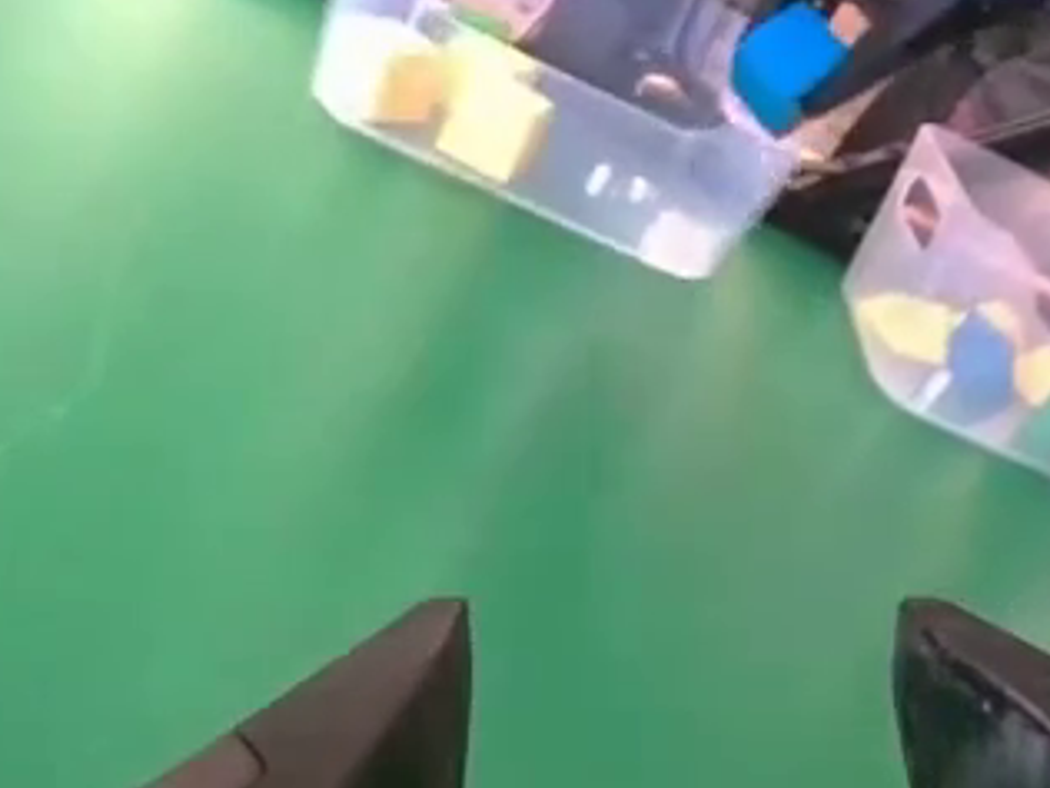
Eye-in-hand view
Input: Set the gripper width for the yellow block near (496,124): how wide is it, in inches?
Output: approximately 1.4 inches
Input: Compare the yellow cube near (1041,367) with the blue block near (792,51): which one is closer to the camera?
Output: the blue block
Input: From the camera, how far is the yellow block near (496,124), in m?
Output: approximately 0.405 meters
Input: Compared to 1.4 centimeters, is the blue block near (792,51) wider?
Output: yes
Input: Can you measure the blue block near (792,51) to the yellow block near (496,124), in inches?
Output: approximately 4.4 inches
